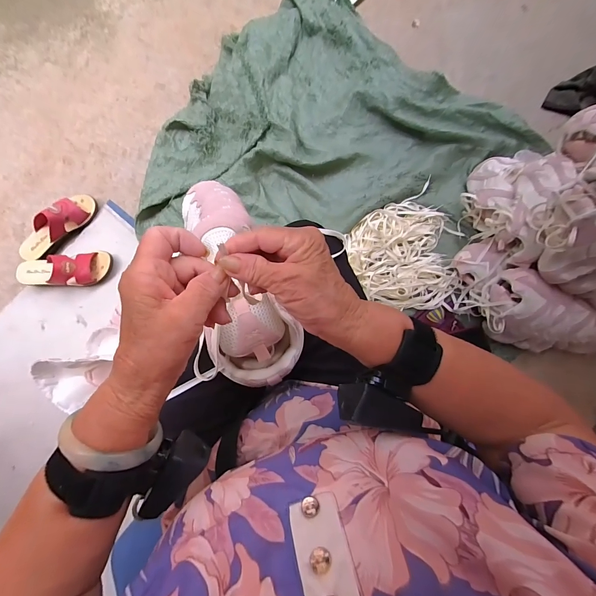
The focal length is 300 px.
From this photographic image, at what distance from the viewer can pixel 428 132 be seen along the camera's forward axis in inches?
34.00

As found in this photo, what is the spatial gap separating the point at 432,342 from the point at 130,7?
135.2cm

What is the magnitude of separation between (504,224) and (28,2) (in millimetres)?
1567

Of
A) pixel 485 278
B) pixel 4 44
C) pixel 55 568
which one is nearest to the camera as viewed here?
pixel 55 568

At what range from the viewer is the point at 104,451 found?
20.2 cm

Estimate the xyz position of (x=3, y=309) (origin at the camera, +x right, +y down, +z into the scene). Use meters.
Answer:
(-0.783, 0.030, 0.809)

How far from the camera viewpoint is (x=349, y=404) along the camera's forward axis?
0.768 ft

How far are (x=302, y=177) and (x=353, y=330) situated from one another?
718 mm

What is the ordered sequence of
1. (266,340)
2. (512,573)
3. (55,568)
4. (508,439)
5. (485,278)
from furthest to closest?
(485,278) > (266,340) > (508,439) > (55,568) > (512,573)

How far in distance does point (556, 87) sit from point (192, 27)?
3.725 feet

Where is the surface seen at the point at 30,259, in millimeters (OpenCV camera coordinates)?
(-693, -99, 788)

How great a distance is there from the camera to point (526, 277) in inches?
25.59

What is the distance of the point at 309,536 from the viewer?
19.7 cm

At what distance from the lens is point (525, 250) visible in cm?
65.7

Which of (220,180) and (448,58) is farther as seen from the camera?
(448,58)

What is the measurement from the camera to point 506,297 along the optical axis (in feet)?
2.264

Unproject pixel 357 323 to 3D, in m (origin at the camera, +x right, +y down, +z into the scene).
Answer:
(0.045, 0.019, 0.227)

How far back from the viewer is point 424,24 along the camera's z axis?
949 millimetres

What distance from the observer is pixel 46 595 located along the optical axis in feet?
0.642

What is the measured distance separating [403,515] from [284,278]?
175 millimetres

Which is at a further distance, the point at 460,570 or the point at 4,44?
the point at 4,44

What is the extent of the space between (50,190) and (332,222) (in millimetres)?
807
